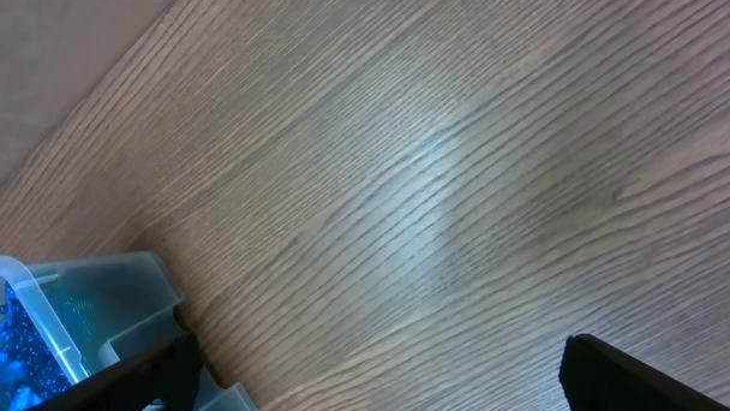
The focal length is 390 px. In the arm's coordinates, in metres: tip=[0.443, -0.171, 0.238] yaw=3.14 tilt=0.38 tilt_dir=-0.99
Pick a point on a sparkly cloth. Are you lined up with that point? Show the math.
Sparkly cloth: pixel (33, 380)
Where the gripper would land: (444, 220)
Offset right in the image: about -0.310 m
Offset up in the image: about -0.123 m
Image right, in the arm's axes = (cos(yaw), sin(yaw)) = (cos(3.14), sin(3.14)) = (-1.000, 0.002)
Image up, in the arm's axes = (-sin(yaw), cos(yaw)) = (-0.002, -1.000)
Move = offset right * image right + offset up * image up = -0.310 * (-1.000, 0.002) + (-0.123) * (-0.002, -1.000) = (0.310, 0.122) m
Target = tip + move = (0.443, -0.171) + (0.310, 0.122) = (0.753, -0.049) m
Length of the move = sqrt(0.310^2 + 0.122^2) = 0.333 m
Lined up (within 0.02 m)? 0.333 >= 0.02, so no
